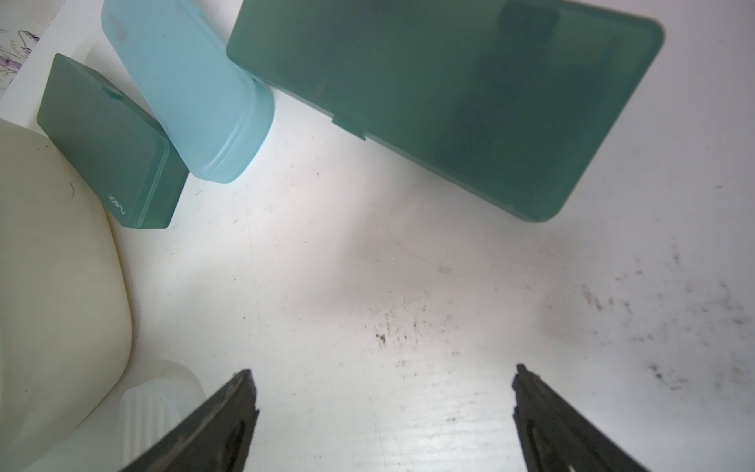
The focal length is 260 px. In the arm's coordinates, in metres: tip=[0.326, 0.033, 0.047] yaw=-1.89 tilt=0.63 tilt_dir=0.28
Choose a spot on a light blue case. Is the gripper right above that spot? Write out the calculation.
Light blue case: pixel (210, 105)
Spot straight below the gripper: (410, 346)
Offset right in the picture ≈ -0.131 m
Offset up in the picture ≈ 0.132 m
Picture right, in the arm's axes = (cos(yaw), sin(yaw)) = (cos(-1.89), sin(-1.89)) = (-0.314, -0.949)
Picture up, in the arm's axes = (-sin(yaw), cos(yaw)) = (0.949, -0.314)
Move = offset right * picture right + offset up * picture up = -0.131 * (-0.314, -0.949) + 0.132 * (0.949, -0.314) = (0.166, 0.083) m
Target = tip + move = (0.326, 0.033) + (0.166, 0.083) = (0.492, 0.116) m
Distance to move = sqrt(0.166^2 + 0.083^2) = 0.186 m
Lined up (within 0.02 m)? 0.186 >= 0.02, so no
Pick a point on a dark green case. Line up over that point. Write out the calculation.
Dark green case: pixel (106, 135)
Spot straight below the gripper: (410, 346)
Offset right in the picture ≈ -0.241 m
Offset up in the picture ≈ 0.126 m
Picture right, in the arm's axes = (cos(yaw), sin(yaw)) = (cos(-1.89), sin(-1.89)) = (-0.314, -0.949)
Picture up, in the arm's axes = (-sin(yaw), cos(yaw)) = (0.949, -0.314)
Move = offset right * picture right + offset up * picture up = -0.241 * (-0.314, -0.949) + 0.126 * (0.949, -0.314) = (0.195, 0.189) m
Target = tip + move = (0.326, 0.033) + (0.195, 0.189) = (0.521, 0.222) m
Distance to move = sqrt(0.195^2 + 0.189^2) = 0.272 m
Lined up before the move (within 0.02 m)? 0.272 >= 0.02, so no
